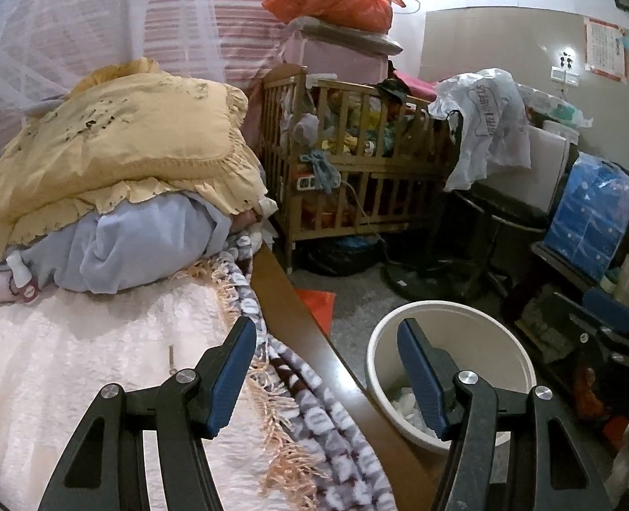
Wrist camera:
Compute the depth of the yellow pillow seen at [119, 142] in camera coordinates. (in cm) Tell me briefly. 34.3 cm or so.
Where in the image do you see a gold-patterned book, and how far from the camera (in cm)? I don't see a gold-patterned book.
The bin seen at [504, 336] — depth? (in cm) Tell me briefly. It's about 36.4 cm away.
